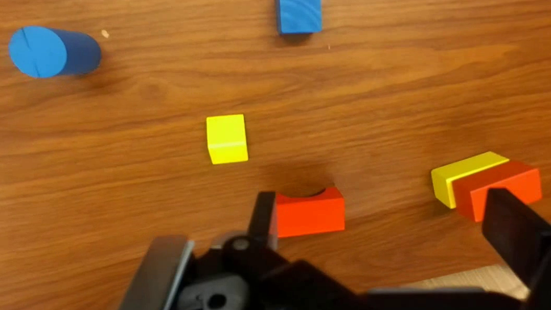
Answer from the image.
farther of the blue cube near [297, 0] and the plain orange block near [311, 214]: the plain orange block
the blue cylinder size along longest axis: 62 millimetres
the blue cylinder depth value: 224 millimetres
